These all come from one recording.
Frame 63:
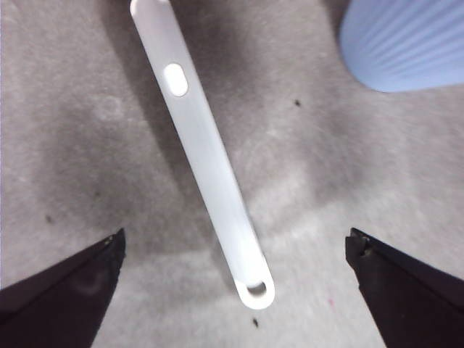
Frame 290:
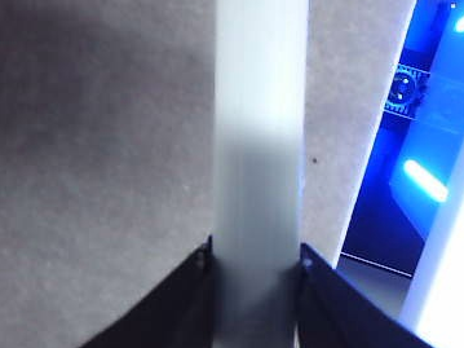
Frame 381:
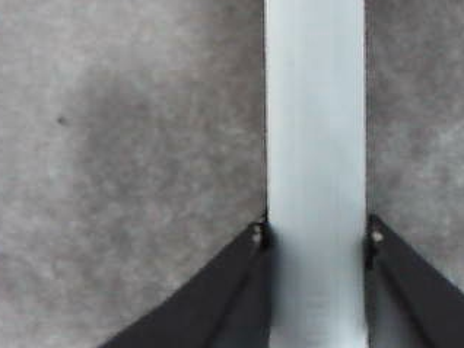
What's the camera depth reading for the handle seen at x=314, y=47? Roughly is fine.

From the viewpoint of this photo, the handle seen at x=314, y=47 is 11 centimetres away.

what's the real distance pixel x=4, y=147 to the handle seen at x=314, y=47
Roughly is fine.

Straight-line distance, pixel x=4, y=147 to the handle seen at x=314, y=47: 7 centimetres.

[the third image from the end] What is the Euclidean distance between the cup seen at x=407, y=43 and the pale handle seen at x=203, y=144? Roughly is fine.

Going straight from the cup seen at x=407, y=43 to the pale handle seen at x=203, y=144 covers 9 centimetres.

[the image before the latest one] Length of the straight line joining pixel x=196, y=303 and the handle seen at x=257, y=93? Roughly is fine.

The straight-line distance between pixel x=196, y=303 and the handle seen at x=257, y=93 is 4 centimetres.

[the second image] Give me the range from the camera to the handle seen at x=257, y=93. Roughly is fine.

The range from the camera to the handle seen at x=257, y=93 is 11 centimetres.

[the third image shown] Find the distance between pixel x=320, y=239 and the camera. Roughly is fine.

From the lens, pixel x=320, y=239 is about 12 centimetres away.

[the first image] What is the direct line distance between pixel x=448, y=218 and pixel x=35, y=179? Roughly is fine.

Pixel x=35, y=179 lies at a distance from pixel x=448, y=218 of about 23 centimetres.

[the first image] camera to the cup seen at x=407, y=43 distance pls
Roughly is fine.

The cup seen at x=407, y=43 has a depth from the camera of 12 centimetres.

